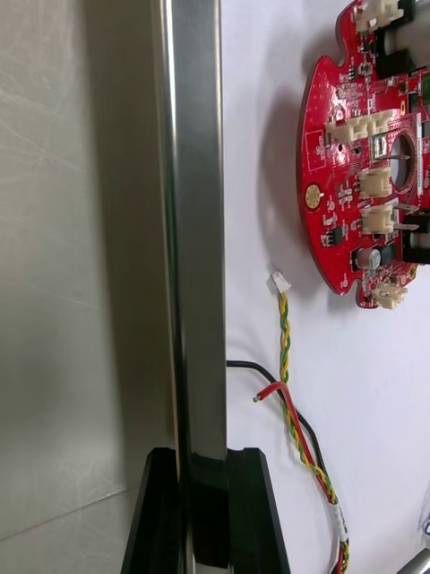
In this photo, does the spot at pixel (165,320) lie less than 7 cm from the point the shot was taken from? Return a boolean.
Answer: false
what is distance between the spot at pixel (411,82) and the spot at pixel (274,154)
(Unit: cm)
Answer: 5.9
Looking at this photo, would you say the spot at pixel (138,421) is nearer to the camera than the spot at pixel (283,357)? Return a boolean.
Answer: true
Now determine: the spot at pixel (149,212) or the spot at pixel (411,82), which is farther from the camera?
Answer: spot at pixel (411,82)
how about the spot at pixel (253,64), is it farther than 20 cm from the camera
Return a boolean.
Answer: false
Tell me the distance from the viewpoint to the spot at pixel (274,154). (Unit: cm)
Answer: 11.2
